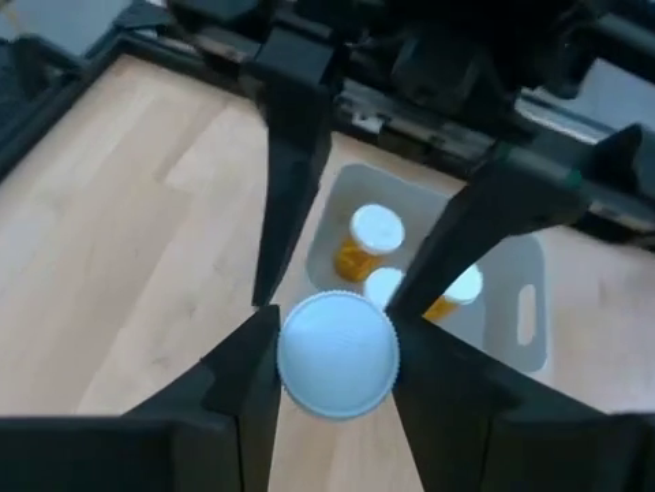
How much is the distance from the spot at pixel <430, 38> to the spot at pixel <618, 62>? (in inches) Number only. 31.9
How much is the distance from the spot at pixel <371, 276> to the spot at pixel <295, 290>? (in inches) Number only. 3.1
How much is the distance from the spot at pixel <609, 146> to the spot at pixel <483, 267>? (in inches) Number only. 11.7
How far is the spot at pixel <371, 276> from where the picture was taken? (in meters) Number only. 0.342
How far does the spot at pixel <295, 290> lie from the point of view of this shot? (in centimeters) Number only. 38.7
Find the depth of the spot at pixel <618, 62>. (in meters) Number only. 0.760
